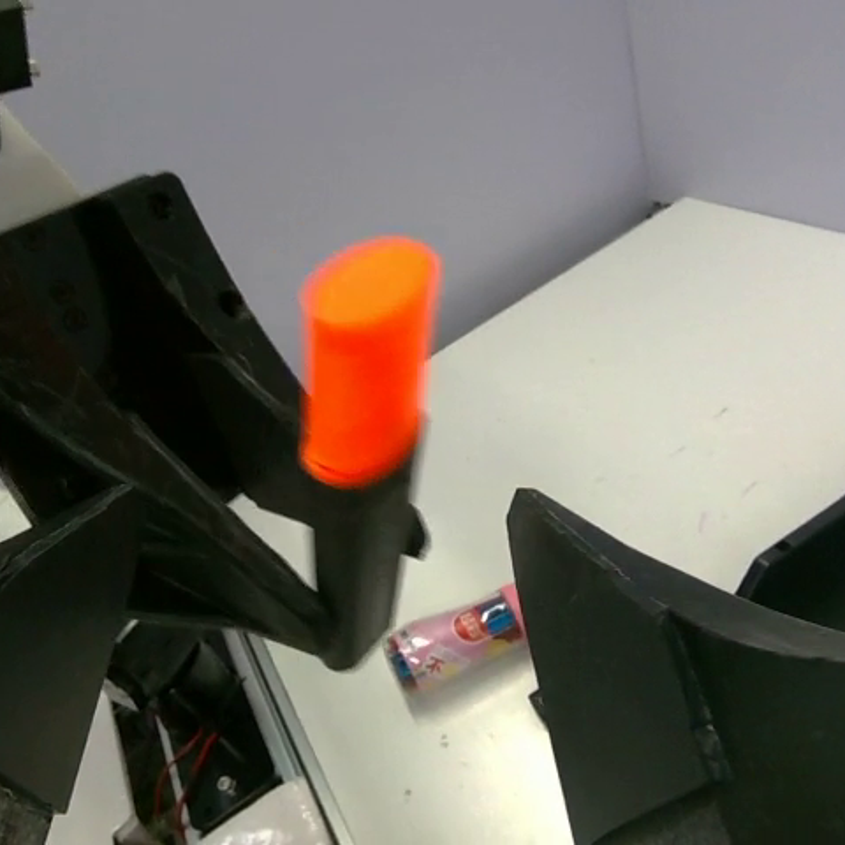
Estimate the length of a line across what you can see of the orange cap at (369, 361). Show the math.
Physical size ≈ 2.0 cm
Edges: (306, 353), (425, 369)
Apparent size = √((425 - 306)² + (369 - 353)²) = 120 px
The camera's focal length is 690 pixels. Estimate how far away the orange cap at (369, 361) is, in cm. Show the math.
Distance = focal length × physical size / apparent size = 690 × 2.0 / 120 = 11.5 cm
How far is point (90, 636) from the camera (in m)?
0.122
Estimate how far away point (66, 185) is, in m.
0.191
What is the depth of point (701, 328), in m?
0.664
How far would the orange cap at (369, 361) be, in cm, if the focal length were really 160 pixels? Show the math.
Distance = focal length × physical size / apparent size = 160 × 2.0 / 120 = 2.7 cm
